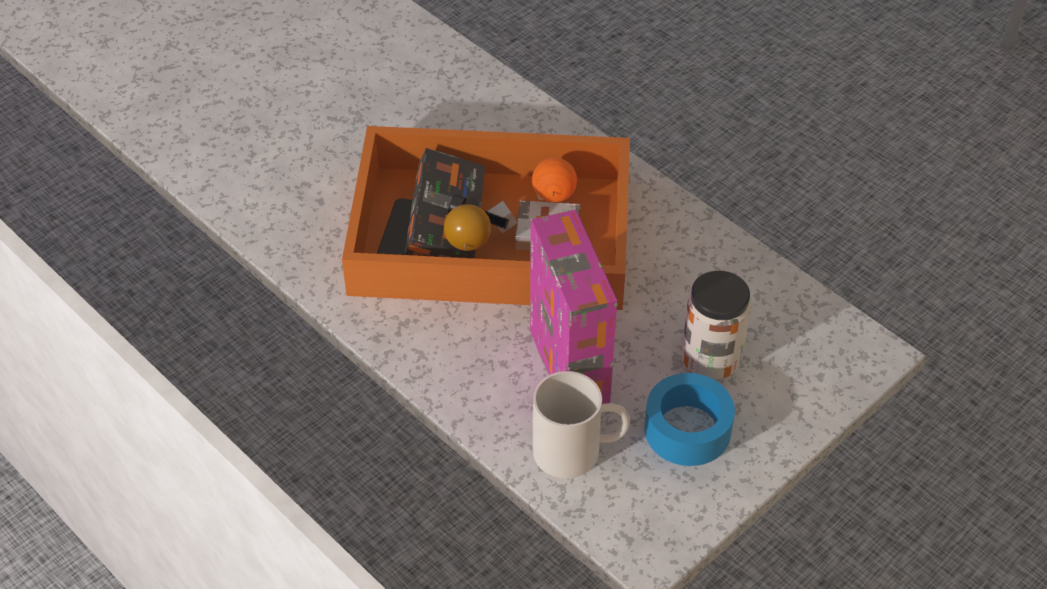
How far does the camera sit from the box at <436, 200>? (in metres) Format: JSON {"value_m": 2.23}
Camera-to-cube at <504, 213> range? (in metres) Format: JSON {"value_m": 2.23}
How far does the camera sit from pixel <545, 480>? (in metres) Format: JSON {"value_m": 2.00}
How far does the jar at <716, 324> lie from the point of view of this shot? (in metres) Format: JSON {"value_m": 2.01}
